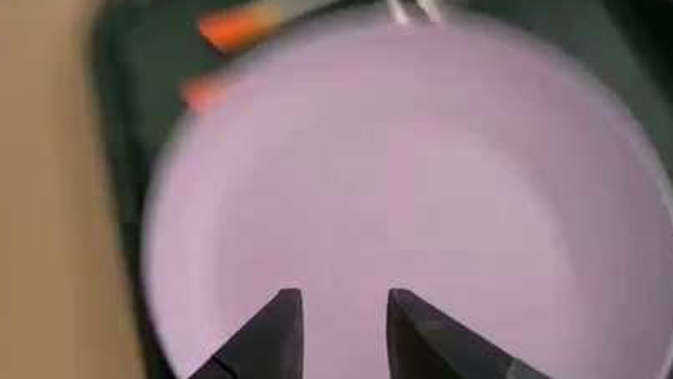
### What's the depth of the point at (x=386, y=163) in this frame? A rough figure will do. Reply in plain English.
0.32 m from the camera.

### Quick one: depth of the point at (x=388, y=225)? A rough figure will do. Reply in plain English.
The camera is 0.30 m from the point at (x=388, y=225).

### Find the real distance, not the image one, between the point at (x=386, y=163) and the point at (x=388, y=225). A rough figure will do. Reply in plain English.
About 0.04 m, straight-line.

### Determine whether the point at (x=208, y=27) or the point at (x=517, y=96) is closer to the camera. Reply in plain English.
The point at (x=517, y=96) is closer.

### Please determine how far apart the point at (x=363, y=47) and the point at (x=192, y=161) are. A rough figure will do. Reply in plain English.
About 0.12 m apart.

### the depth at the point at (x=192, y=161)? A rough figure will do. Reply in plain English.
Roughly 0.29 m.

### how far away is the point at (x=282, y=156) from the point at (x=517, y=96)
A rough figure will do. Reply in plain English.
About 0.14 m, straight-line.

